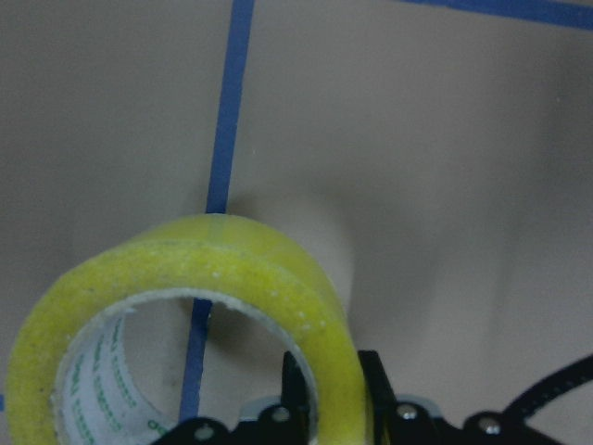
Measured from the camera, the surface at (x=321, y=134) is 20.8 centimetres away.
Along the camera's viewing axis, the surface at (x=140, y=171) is 21.5 centimetres out.
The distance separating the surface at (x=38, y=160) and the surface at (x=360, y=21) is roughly 17.3 centimetres.
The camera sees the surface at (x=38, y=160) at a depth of 21.7 centimetres.
